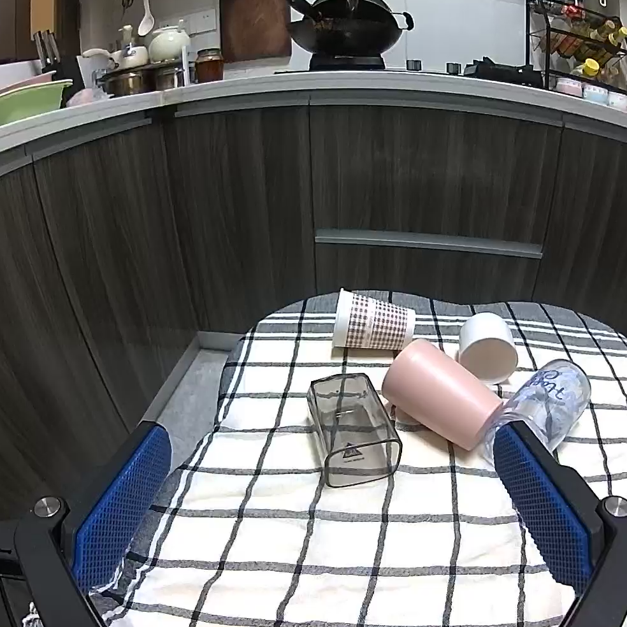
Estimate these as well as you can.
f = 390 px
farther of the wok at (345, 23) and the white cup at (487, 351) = wok
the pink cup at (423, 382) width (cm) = 6.6
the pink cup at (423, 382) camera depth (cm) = 35.2
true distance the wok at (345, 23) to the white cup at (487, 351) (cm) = 88.4
